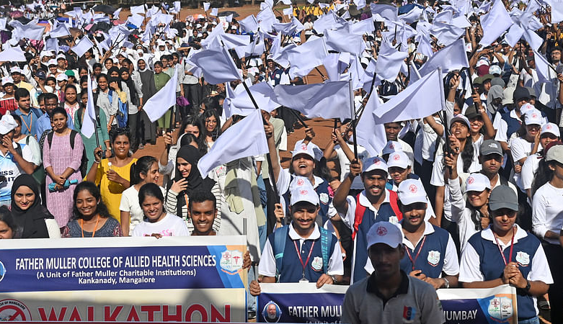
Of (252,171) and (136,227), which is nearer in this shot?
(136,227)

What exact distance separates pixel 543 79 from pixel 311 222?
585 centimetres

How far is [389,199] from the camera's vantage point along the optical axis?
597 centimetres

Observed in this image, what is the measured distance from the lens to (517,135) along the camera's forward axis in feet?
26.5

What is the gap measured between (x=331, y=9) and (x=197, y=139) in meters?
20.3

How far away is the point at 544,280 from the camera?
4997 millimetres

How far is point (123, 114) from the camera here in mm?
12876

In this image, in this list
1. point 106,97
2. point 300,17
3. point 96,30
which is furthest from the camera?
point 300,17

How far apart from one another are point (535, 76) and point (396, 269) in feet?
24.0

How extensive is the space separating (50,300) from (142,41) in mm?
15429

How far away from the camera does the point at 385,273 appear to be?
13.6ft

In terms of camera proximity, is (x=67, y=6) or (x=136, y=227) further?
(x=67, y=6)

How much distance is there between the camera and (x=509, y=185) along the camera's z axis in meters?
6.16

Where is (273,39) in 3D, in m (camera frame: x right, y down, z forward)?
(-0.14, -2.19, 15.16)

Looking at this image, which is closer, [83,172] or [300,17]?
[83,172]

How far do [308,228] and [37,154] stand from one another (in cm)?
366

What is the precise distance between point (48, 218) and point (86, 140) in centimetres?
313

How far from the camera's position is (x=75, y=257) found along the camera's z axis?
506 cm

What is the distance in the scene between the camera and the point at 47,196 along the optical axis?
7.18m

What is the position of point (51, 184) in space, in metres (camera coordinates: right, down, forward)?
(-1.98, 0.20, 7.36)

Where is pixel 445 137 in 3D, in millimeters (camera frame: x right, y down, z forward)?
(1442, -214, 7568)

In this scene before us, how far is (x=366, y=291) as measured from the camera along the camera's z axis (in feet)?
13.7

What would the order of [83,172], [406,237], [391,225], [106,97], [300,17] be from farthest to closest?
[300,17] > [106,97] > [83,172] > [406,237] > [391,225]
